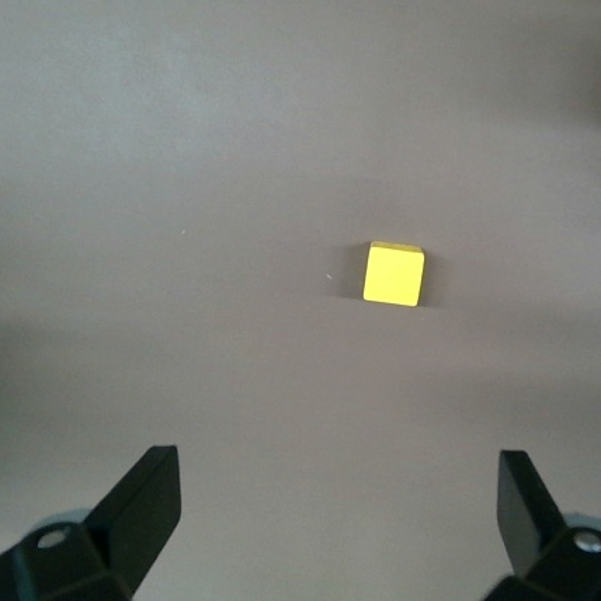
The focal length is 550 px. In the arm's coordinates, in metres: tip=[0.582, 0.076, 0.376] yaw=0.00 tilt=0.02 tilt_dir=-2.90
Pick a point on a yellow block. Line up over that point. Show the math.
Yellow block: at (393, 278)
Spot straight below the gripper: (373, 286)
Gap right in the image ≈ 0.018 m
Gap up in the image ≈ 0.007 m
Image right, in the arm's axes = (cos(yaw), sin(yaw)) = (cos(0.00), sin(0.00)) = (1.000, 0.000)
Image up, in the arm's axes = (-sin(yaw), cos(yaw)) = (0.000, 1.000)
Move = gap right · image right + gap up · image up = 0.018 · (1.000, 0.000) + 0.007 · (0.000, 1.000) = (0.018, 0.007) m
Goal = tip + move = (0.582, 0.076) + (0.018, 0.007) = (0.600, 0.083) m
Length of the move = √(0.018² + 0.007²) = 0.019 m
Lined up before moving (within 0.02 m)? 0.019 < 0.02, so yes
